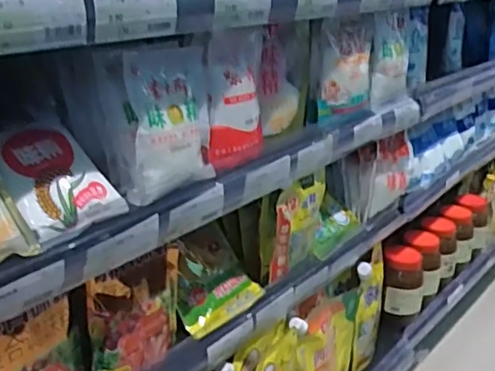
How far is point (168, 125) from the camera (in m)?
0.59
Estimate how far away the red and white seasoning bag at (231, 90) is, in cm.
67.6
